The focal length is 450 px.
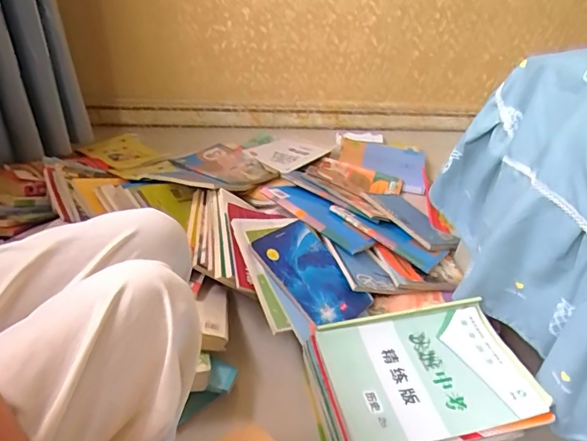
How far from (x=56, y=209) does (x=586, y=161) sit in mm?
1007

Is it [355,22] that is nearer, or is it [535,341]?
[535,341]

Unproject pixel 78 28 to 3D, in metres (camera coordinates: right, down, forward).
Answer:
(-0.710, -0.634, 1.499)

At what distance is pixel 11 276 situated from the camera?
0.425m

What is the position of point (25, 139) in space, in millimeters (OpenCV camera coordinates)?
(-712, -216, 1202)

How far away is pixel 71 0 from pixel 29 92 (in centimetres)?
46.5

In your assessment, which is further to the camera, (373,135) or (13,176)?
(373,135)

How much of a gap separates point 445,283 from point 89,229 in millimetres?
750

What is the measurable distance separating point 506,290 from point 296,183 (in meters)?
0.559

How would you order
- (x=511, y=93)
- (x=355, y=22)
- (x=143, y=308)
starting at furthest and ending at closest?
1. (x=355, y=22)
2. (x=511, y=93)
3. (x=143, y=308)

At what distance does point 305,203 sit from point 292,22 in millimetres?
859

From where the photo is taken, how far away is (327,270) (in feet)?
2.932

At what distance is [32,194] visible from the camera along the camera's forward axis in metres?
1.031

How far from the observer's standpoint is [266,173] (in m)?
1.281

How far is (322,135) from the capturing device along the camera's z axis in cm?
162.8

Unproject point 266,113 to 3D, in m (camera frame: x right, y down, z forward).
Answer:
(-0.096, -0.387, 1.641)

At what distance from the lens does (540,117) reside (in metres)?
0.755

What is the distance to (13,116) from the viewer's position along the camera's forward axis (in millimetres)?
1177

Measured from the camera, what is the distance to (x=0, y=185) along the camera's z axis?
3.440ft

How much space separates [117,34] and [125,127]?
308 mm

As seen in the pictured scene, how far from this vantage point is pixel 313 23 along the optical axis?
1.619m

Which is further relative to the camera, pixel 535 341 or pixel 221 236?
pixel 221 236

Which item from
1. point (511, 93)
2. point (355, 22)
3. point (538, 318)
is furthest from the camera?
point (355, 22)
